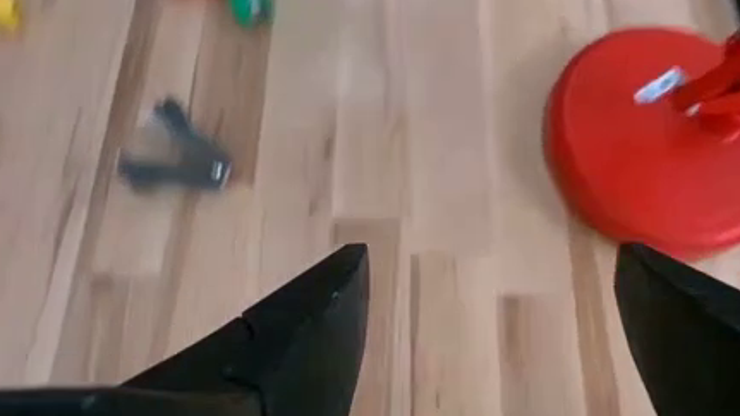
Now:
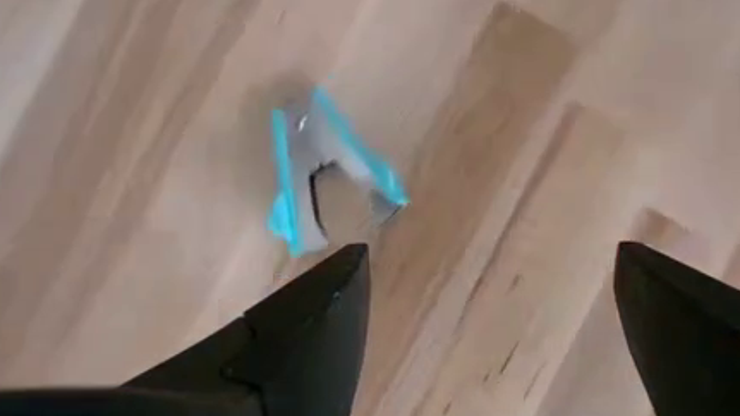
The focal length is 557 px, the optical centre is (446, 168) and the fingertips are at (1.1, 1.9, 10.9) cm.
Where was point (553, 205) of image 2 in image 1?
[435, 330]
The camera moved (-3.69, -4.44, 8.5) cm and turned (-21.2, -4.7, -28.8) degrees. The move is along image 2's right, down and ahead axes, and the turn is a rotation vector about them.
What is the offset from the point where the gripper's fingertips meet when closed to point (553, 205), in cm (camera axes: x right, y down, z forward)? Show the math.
Same point in image 1: (435, 330)
Lens distortion: small
Corrected for the turn = (435, 330) rotated by (21.2, 4.7, 28.8) degrees = (455, 114)
Disparity in x = 455 - 553 = -98 px
Pixels from centre = 455 - 446 = 9 px
Depth = (focal length · move right - pixels from centre · move ahead) / disparity = (557 · (-3.69) - 9 · 8.5) / (-98) = (-2055.33 - 76.5) / (-98) = -2131.83 / (-98) = 21.8 cm
Right of the camera = (x - centre x) · depth / focal length = (553 - 446) · 21.8 / 557 = 4.2 cm
Down from the camera = (y - centre y) · depth / focal length = (205 - 168) · 21.8 / 557 = 1.4 cm
From the fingertips = (right, down, depth) - fingertips = (4.2, 1.4, 21.8) - (1.1, 1.9, 10.9) = (3.1, -0.5, 10.9) cm
Between the fingers? no
